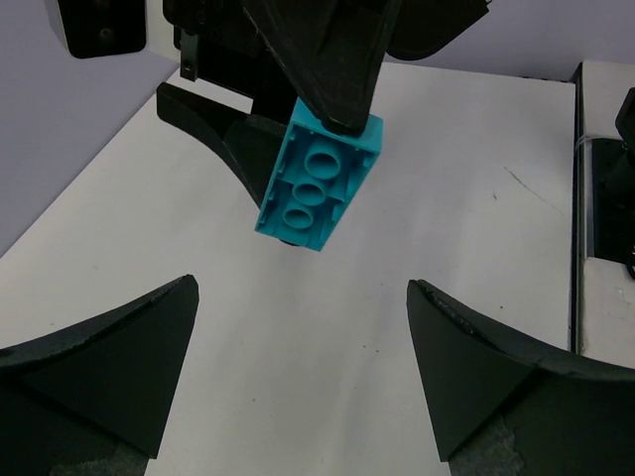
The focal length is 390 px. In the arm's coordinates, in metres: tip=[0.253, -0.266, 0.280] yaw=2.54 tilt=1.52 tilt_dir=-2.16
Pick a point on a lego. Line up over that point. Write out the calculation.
Lego: pixel (317, 189)
Where the gripper would land: (345, 428)
Gap right in the picture ≈ 0.009 m (measured parallel to the ground, though from here the point appears left of the landing spot)
Gap up in the picture ≈ 0.031 m
Picture right, in the arm's axes = (cos(yaw), sin(yaw)) = (cos(2.54), sin(2.54)) = (-0.824, 0.566)
Picture up, in the arm's axes = (-sin(yaw), cos(yaw)) = (-0.566, -0.824)
Move = gap right × picture right + gap up × picture up = 0.009 × (-0.824, 0.566) + 0.031 × (-0.566, -0.824) = (-0.025, -0.020) m
Goal = tip + move = (0.253, -0.266) + (-0.025, -0.020) = (0.228, -0.286) m
Length of the move = √((-0.025)² + (-0.020)²) = 0.032 m
Lined up to begin with (within 0.02 m)? 0.032 ≥ 0.02, so no
